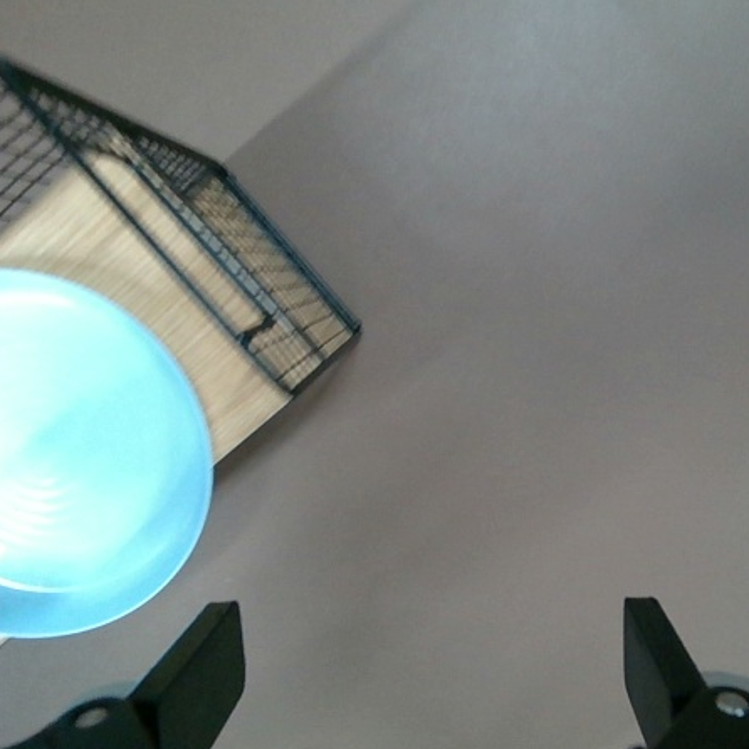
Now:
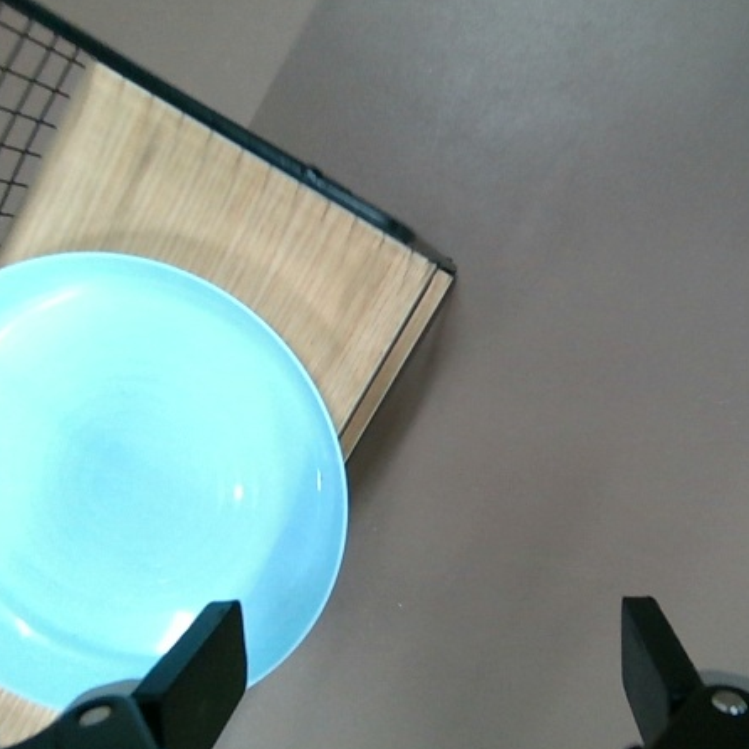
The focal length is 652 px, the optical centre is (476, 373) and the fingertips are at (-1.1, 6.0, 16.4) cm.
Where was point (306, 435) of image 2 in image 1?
[189, 460]
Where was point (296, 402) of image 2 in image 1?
[189, 432]
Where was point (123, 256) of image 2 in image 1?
[81, 288]
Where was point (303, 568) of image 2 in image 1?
[153, 554]
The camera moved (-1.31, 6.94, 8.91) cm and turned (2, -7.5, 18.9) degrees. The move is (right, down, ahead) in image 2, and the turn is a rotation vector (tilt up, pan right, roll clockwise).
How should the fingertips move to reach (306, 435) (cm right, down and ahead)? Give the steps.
In image 1: (189, 460)
Lens distortion: small
Corrected for the turn = (189, 460) rotated by (-2, 7.5, -18.9) degrees = (328, 550)
Shift in y = 550 − 435 = 115 px
Pixels from centre = 550 − 373 = 177 px
Depth = (focal length × move down − pixels from centre × move ahead) / shift = (652 × 6.94 − 177 × 8.91) / 115 = (4524.88 − 1577.07) / 115 = 2947.81 / 115 = 25.6 cm
Right of the camera = (x − centre x) × depth / focal length = (306 − 476) × 25.6 / 652 = -6.7 cm
Down from the camera = (y − centre y) × depth / focal length = (435 − 373) × 25.6 / 652 = 2.4 cm
Offset = (right, down, depth) − fingertips = (-6.7, 2.4, 25.6) − (-1.1, 6.0, 16.4) = (-5.6, -3.6, 9.2) cm
Between the fingers? no
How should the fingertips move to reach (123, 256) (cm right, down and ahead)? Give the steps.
In image 1: (81, 288)
Lens distortion: small
Corrected for the turn = (81, 288) rotated by (-2, 7.5, -18.9) degrees = (187, 426)
Shift in y = 426 − 256 = 170 px
Pixels from centre = 426 − 373 = 53 px
Depth = (focal length × move down − pixels from centre × move ahead) / shift = (652 × 6.94 − 53 × 8.91) / 170 = (4524.88 − 472.23) / 170 = 4052.65 / 170 = 23.8 cm
Right of the camera = (x − centre x) × depth / focal length = (123 − 476) × 23.8 / 652 = -12.9 cm
Down from the camera = (y − centre y) × depth / focal length = (256 − 373) × 23.8 / 652 = -4.3 cm
Offset = (right, down, depth) − fingertips = (-12.9, -4.3, 23.8) − (-1.1, 6.0, 16.4) = (-11.8, -10.3, 7.4) cm
Between the fingers? no
